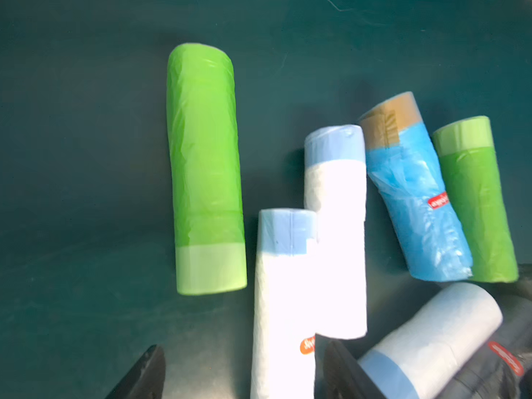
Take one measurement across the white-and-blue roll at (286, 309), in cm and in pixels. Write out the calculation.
True span ~ 3.6 cm
Edge pixels: (254, 308), (312, 311)
Apparent span = sqrt((312 - 254)**2 + (311 - 308)**2) = 58 px
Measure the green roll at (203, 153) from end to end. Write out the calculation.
True span ~ 14.3 cm
Edge pixels: (197, 44), (212, 292)
Apparent span = sqrt((212 - 197)**2 + (292 - 44)**2) = 248 px
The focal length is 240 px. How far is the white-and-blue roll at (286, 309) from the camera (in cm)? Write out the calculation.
Distance from the camera = focal length * true span / apparent span = 240 * 3.6 / 58 = 14.9 cm
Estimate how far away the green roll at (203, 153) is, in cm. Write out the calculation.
Distance from the camera = focal length * true span / apparent span = 240 * 14.3 / 248 = 13.8 cm
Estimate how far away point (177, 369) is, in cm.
16.9
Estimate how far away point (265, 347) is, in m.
0.15
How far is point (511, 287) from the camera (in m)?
0.25
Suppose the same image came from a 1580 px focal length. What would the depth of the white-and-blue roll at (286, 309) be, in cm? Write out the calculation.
Distance from the camera = focal length * true span / apparent span = 1580 * 3.6 / 58 = 98.1 cm
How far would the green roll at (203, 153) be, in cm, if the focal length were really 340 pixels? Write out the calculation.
Distance from the camera = focal length * true span / apparent span = 340 * 14.3 / 248 = 19.6 cm
